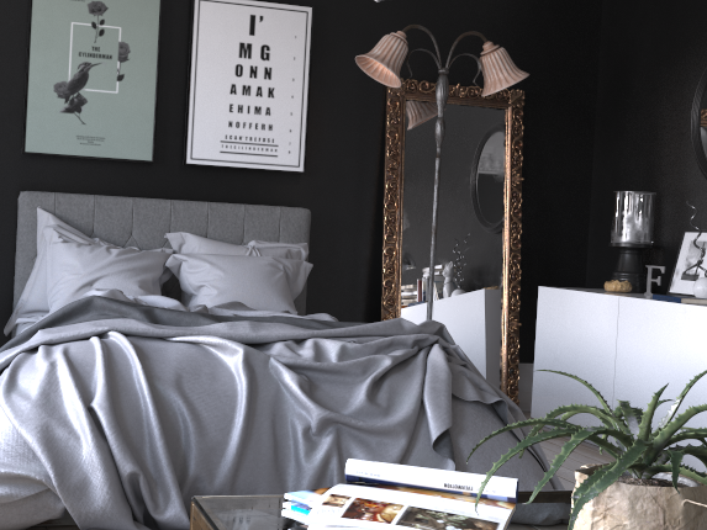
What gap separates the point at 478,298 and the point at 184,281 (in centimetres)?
208

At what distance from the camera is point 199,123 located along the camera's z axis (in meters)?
6.76

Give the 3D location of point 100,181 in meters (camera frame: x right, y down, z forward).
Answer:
(-1.55, -0.51, 6.63)

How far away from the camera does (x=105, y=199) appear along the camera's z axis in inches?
256

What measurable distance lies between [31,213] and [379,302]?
2.31 m

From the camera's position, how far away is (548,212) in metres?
7.62

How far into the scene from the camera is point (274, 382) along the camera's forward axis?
4241 mm

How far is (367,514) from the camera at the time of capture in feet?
6.07

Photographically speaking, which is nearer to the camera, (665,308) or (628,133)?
(665,308)

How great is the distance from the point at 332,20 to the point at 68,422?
395 cm

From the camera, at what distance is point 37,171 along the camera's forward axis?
6.50m

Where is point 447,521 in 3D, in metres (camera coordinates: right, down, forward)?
(0.16, 0.43, 1.84)

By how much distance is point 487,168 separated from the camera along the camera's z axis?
7382mm

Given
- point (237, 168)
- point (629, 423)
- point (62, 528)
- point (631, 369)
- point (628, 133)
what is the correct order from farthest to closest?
point (628, 133) > point (237, 168) > point (631, 369) > point (62, 528) > point (629, 423)

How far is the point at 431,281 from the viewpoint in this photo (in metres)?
6.62

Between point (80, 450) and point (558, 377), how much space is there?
145 inches

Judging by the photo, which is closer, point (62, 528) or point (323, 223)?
point (62, 528)

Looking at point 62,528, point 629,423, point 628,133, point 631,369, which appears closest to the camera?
point 629,423

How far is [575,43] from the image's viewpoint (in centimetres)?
764

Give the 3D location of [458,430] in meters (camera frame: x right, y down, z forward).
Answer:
(0.41, 0.65, 4.34)

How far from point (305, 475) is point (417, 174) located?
3.47 m

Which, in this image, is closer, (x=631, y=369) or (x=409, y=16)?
(x=631, y=369)

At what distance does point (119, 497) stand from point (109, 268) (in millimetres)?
2437
